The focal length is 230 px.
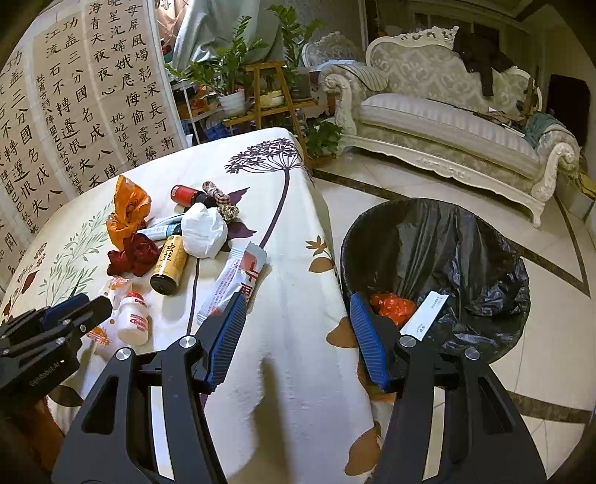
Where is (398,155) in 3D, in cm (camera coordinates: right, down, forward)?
(67.2, -57.0, 137.0)

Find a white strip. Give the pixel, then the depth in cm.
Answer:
(424,317), 24.7 cm

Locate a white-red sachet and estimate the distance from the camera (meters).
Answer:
[234,279], 0.153 meters

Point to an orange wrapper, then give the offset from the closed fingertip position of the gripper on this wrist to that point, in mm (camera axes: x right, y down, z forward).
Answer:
(393,305), offset (125, 51, 152)

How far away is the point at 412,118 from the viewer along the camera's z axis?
1.121 m

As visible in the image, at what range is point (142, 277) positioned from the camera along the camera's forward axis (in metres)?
0.181

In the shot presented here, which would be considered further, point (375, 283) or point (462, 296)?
point (375, 283)

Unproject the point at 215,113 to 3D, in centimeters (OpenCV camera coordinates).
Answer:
(-53.4, -82.1, 125.3)

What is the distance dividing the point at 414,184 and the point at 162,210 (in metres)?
1.428

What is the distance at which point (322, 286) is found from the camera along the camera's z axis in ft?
0.512

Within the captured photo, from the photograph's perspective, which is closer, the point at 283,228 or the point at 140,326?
the point at 140,326

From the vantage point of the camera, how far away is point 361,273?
332 millimetres

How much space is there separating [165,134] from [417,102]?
148.2 centimetres

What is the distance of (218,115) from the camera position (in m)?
1.279

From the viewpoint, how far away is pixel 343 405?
0.099 meters

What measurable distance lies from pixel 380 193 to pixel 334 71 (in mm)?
912

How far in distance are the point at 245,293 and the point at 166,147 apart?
3.652ft

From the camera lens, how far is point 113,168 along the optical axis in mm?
742

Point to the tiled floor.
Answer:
(551, 357)

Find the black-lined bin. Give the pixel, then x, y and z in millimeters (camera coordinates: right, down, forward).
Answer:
(432,276), at (204, 54, 306)

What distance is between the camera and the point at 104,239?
0.236m

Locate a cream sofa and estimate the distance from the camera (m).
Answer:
(447,123), 1.010 m

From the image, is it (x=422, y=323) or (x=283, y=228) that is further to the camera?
(x=422, y=323)
